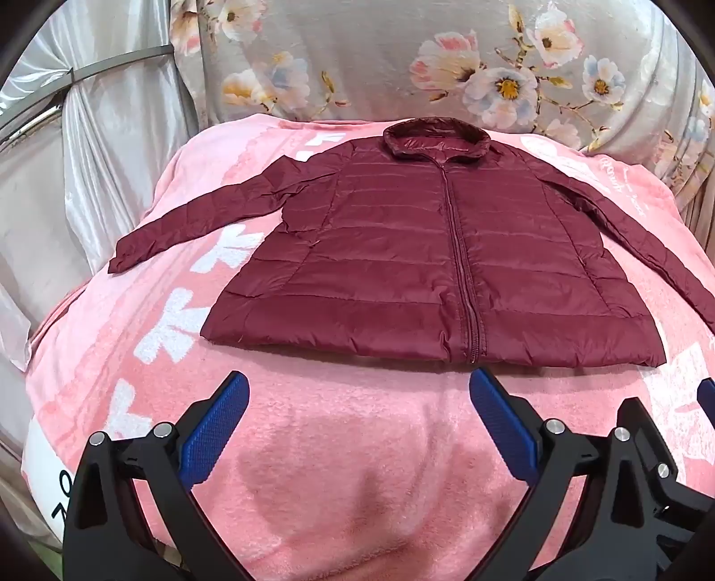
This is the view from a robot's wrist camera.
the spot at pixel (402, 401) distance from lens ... 7.9 inches
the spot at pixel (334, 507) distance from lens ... 5.8 inches
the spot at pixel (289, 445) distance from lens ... 7.2 inches
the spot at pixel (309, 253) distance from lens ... 12.4 inches
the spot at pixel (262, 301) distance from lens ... 9.8 inches
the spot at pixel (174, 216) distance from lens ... 17.7 inches
